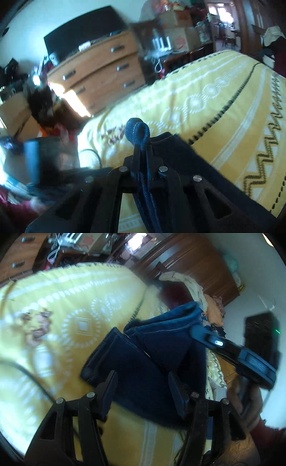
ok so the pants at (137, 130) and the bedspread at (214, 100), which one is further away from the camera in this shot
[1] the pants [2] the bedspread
2
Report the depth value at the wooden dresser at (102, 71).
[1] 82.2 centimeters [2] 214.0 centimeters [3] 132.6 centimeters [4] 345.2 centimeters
1
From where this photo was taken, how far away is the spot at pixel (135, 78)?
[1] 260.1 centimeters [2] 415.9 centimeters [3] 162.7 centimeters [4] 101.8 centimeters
4
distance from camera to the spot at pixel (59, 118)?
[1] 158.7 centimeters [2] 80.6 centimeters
2
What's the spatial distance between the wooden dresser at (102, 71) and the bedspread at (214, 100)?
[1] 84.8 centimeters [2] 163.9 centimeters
1
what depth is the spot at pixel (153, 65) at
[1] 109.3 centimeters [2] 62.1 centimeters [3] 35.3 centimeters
1
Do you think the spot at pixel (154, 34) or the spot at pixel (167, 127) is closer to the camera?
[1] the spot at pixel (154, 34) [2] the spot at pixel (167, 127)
2
